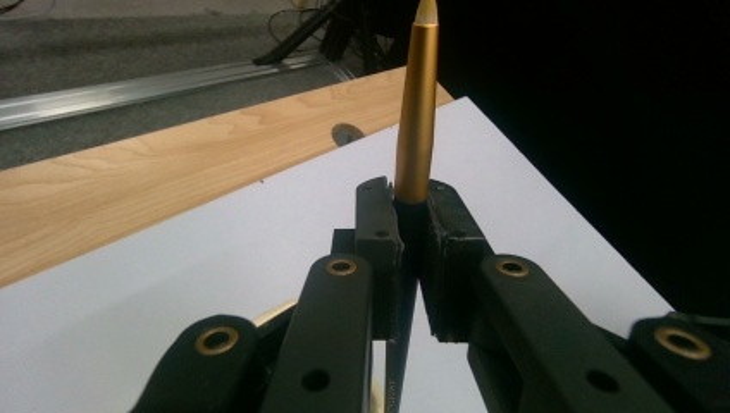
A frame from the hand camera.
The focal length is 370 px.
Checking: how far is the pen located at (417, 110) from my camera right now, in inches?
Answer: roughly 3.5 in
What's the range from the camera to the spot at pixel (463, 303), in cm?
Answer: roughly 8.2 cm
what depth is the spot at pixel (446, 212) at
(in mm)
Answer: roughly 90 mm
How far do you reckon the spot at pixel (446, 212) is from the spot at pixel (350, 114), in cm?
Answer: roughly 42.5 cm
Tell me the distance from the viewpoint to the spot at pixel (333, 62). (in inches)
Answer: roughly 64.4 in
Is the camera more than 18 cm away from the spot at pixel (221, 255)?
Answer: yep
